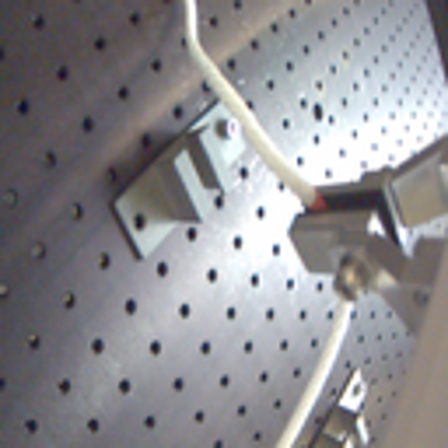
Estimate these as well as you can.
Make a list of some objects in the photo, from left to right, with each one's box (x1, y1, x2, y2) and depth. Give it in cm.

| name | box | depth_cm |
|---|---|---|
| grey metal bracket | [116, 105, 245, 259] | 19.0 |
| grey metal bracket | [312, 371, 371, 448] | 29.8 |

